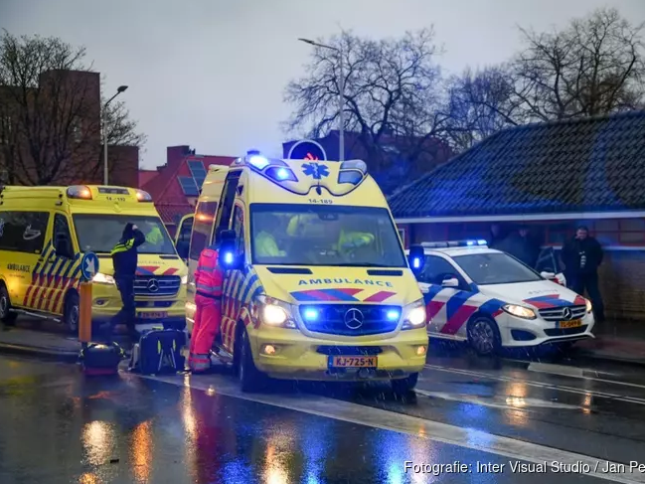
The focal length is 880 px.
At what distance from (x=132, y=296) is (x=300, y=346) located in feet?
20.9

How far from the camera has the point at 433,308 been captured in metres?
14.7

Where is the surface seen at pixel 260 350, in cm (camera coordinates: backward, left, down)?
(-953, 66, 117)

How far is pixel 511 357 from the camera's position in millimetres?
13721

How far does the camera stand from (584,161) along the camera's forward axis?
2090cm

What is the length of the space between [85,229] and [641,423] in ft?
35.9

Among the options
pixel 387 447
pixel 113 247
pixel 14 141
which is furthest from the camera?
pixel 14 141

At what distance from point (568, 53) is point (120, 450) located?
4242 cm

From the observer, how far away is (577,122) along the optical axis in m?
22.6

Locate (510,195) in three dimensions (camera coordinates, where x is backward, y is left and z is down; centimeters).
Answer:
(-2124, -453, -113)

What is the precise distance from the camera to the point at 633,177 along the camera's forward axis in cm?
1920

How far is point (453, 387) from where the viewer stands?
1073 cm

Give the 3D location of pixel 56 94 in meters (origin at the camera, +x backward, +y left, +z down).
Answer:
(-33.22, 9.95, -5.50)

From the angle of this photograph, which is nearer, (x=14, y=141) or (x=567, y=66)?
(x=14, y=141)

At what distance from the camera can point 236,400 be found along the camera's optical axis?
9.59 m

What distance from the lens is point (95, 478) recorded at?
258 inches

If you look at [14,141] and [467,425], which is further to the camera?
[14,141]

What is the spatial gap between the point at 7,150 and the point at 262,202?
25152mm

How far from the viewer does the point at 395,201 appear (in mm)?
24533

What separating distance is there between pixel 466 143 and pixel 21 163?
23.9m

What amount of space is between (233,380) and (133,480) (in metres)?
4.41

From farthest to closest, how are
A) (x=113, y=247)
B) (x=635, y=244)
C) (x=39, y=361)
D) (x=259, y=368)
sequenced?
(x=635, y=244)
(x=113, y=247)
(x=39, y=361)
(x=259, y=368)

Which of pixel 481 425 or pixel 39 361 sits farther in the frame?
pixel 39 361
